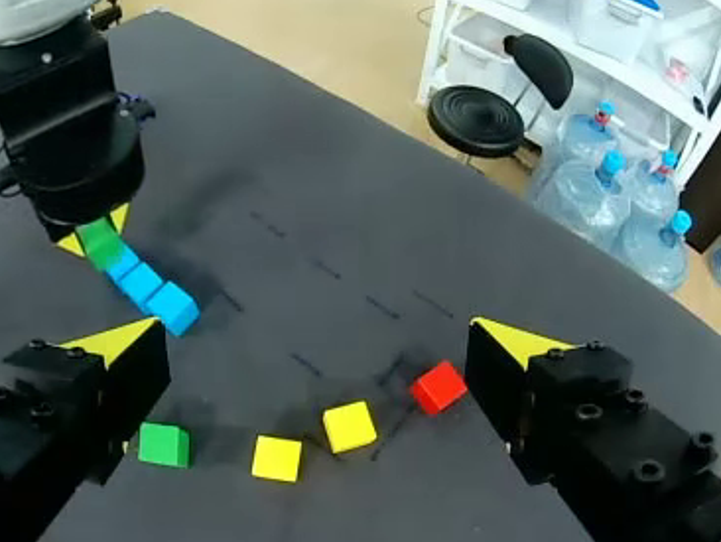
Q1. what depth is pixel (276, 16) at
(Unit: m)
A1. about 2.055 metres

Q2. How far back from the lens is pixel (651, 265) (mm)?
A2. about 910 millimetres

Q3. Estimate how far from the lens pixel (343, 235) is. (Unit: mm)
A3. about 413 millimetres

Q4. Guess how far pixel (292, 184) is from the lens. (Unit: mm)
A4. about 441 millimetres

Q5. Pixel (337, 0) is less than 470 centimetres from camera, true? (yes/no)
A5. yes

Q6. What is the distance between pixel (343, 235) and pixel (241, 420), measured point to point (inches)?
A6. about 8.0 inches

